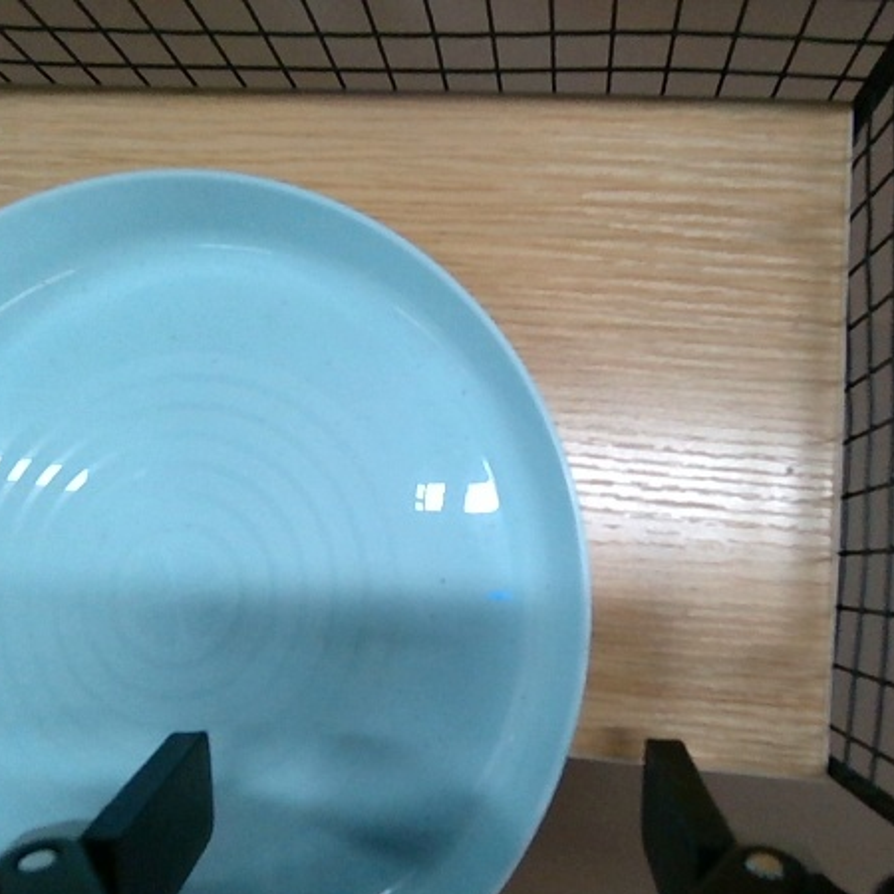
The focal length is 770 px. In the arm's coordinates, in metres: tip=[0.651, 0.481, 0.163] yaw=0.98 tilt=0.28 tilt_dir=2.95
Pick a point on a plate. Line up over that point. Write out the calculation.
Plate: at (199, 461)
Spot straight below the gripper: (435, 759)
Error right in the image ≈ -0.055 m
Error up in the image ≈ 0.066 m
Image right, in the arm's axes = (cos(yaw), sin(yaw)) = (cos(0.98), sin(0.98)) = (0.557, 0.830)
Image up, in the arm's axes = (-sin(yaw), cos(yaw)) = (-0.830, 0.557)
Move = error right × image right + error up × image up = -0.055 × (0.557, 0.830) + 0.066 × (-0.830, 0.557) = (-0.085, -0.009) m
Target = tip + move = (0.651, 0.481) + (-0.085, -0.009) = (0.566, 0.472) m
Distance to move = √((-0.085)² + (-0.009)²) = 0.085 m
Already lined up (within 0.02 m)? 0.085 ≥ 0.02, so no
